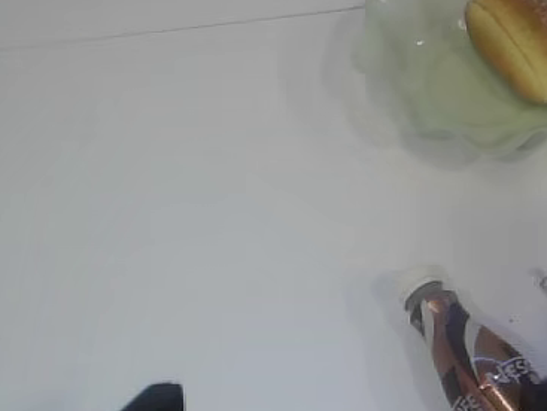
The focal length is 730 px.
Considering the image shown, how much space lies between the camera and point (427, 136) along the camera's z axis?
60.9cm

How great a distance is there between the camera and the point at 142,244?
1.945 feet

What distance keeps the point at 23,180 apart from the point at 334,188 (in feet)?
0.862

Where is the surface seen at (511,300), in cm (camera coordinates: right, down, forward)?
(17.4, 6.9, 52.1)

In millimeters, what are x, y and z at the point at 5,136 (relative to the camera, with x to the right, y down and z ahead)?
(-232, -60, 673)

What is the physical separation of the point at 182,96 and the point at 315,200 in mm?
167

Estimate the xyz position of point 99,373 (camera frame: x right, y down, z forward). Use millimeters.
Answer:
(-125, 121, 540)

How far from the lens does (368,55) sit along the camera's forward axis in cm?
61.3

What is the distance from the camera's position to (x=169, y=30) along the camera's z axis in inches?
28.19

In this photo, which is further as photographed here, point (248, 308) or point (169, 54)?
point (169, 54)

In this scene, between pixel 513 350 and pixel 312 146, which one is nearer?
pixel 513 350

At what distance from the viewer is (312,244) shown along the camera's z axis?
56.9 cm

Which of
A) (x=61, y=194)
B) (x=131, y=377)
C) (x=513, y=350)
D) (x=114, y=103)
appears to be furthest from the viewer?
(x=114, y=103)

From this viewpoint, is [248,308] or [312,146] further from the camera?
[312,146]

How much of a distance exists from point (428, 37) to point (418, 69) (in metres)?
0.034

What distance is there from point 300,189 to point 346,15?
0.650ft

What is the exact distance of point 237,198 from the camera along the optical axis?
603 mm

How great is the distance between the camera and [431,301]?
48.6 centimetres

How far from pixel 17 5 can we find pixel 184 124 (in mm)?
239

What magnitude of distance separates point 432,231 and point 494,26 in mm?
181

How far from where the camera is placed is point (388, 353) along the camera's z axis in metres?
0.514

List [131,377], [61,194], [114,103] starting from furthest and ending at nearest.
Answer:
[114,103]
[61,194]
[131,377]

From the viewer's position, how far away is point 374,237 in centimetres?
56.5
